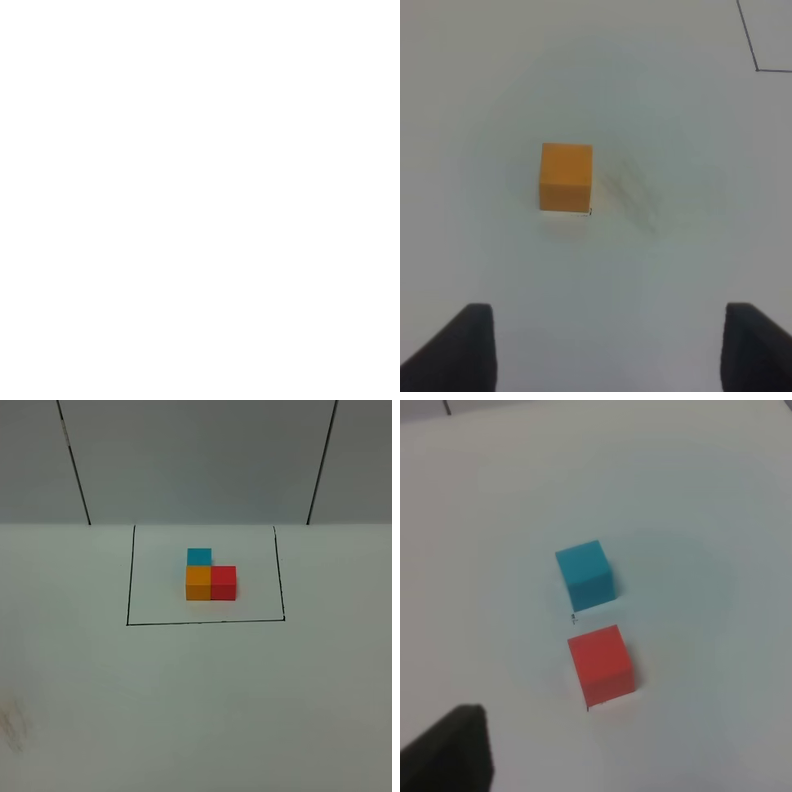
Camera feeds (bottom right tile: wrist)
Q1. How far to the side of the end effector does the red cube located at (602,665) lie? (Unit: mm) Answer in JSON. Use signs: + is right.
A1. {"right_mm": -26}

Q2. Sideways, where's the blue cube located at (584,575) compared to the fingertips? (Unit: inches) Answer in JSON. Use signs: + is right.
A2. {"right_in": -1.7}

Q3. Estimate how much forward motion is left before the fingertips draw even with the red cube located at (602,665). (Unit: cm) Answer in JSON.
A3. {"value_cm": 17.2}

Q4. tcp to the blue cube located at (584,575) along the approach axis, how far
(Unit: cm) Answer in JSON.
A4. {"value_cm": 23.9}

